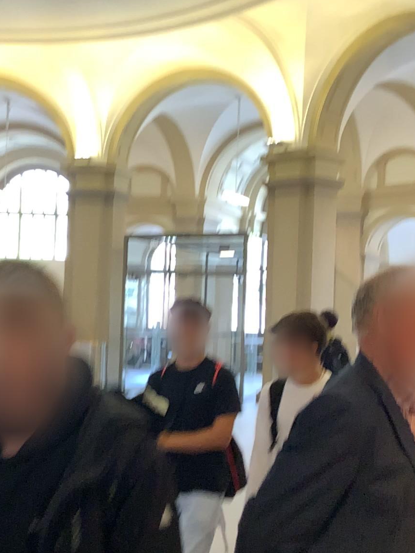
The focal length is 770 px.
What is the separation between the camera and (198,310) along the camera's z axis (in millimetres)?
3536

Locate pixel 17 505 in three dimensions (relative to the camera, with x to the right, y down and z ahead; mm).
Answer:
(-332, 401, 1334)

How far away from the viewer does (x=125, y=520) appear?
1345mm

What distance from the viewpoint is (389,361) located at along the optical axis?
1.70m

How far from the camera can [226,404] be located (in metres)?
3.47

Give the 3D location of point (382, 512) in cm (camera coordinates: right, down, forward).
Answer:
(36, 49, 159)

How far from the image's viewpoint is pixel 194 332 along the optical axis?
3.51 m

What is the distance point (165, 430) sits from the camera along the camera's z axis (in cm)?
342

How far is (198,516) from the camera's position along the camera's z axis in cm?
344

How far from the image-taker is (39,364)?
4.19 ft

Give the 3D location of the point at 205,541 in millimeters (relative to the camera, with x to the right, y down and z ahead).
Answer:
(-10, 1216, 3503)

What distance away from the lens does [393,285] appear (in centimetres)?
171
